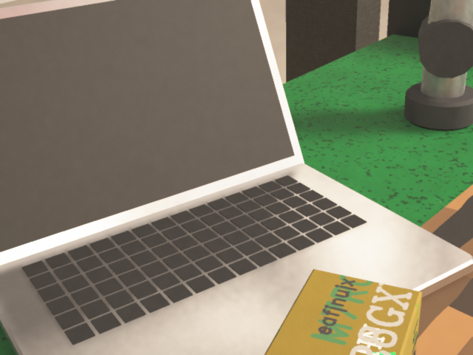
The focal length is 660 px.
How far does the camera sit from the laptop at pixel (169, 186)?
(A) 398 millimeters
(B) 262 millimeters
(C) 603 millimeters
(D) 913 millimeters
C
How far does the camera sit from the point at (58, 235)?
(A) 310 millimeters
(B) 1755 millimeters
(C) 985 millimeters
(D) 553 millimeters
D
How far does the camera sit from the point at (396, 67)?
(A) 122 millimeters
(B) 244 millimeters
(C) 490 millimeters
(D) 981 millimeters
D
How far does the camera sit from the point at (140, 324)?
(A) 279 millimeters
(B) 457 millimeters
B
How far does the camera sit from the point at (294, 134)?
(A) 360 millimeters
(B) 672 millimeters
B
How far does the camera sit from the point at (11, 132)?
(A) 1407 millimeters
(B) 540 millimeters
(C) 2272 millimeters
(D) 872 millimeters
B
